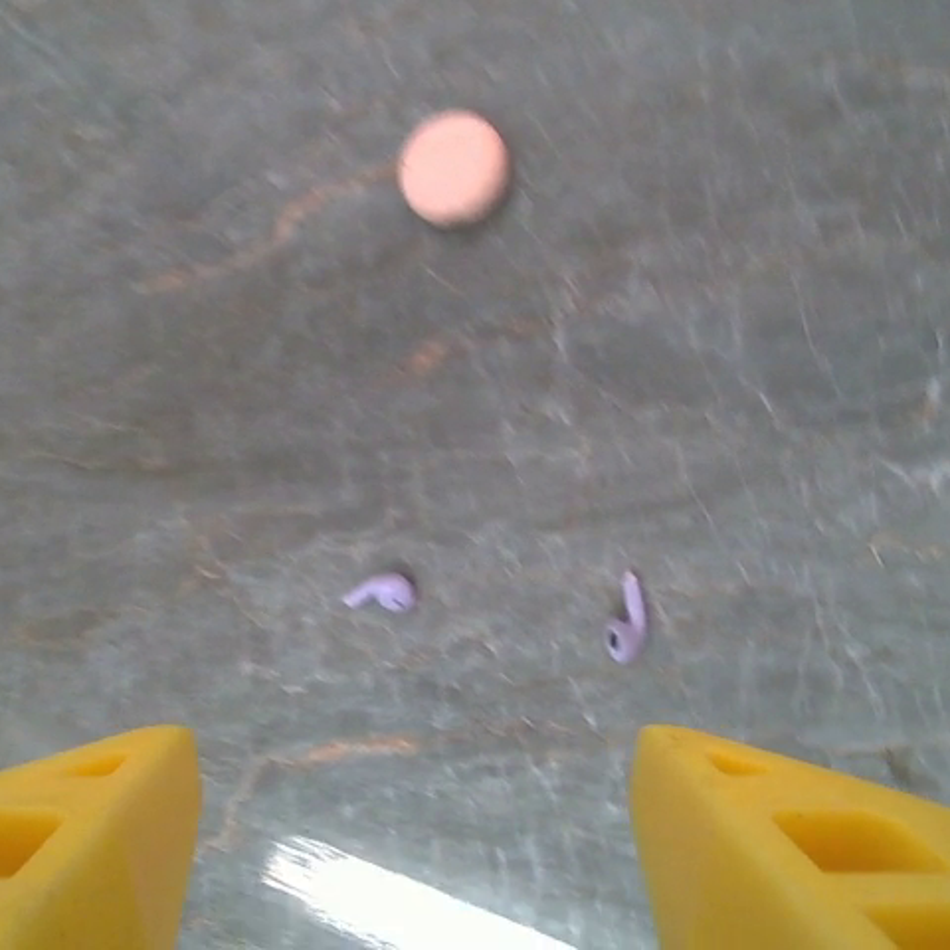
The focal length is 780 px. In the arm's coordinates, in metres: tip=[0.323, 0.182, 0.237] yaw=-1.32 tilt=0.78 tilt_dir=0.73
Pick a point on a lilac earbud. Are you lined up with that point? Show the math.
Lilac earbud: pixel (626, 634)
Spot straight below the gripper: (659, 681)
Offset right in the image ≈ -0.011 m
Offset up in the image ≈ 0.017 m
Image right, in the arm's axes = (cos(yaw), sin(yaw)) = (cos(-1.32), sin(-1.32)) = (0.248, -0.969)
Image up, in the arm's axes = (-sin(yaw), cos(yaw)) = (0.969, 0.248)
Move = offset right × image right + offset up × image up = -0.011 × (0.248, -0.969) + 0.017 × (0.969, 0.248) = (0.014, 0.015) m
New position = tip + move = (0.323, 0.182) + (0.014, 0.015) = (0.337, 0.197) m
Length of the move = √(0.014² + 0.015²) = 0.021 m
Lined up (within 0.02 m)? 0.021 ≥ 0.02, so no
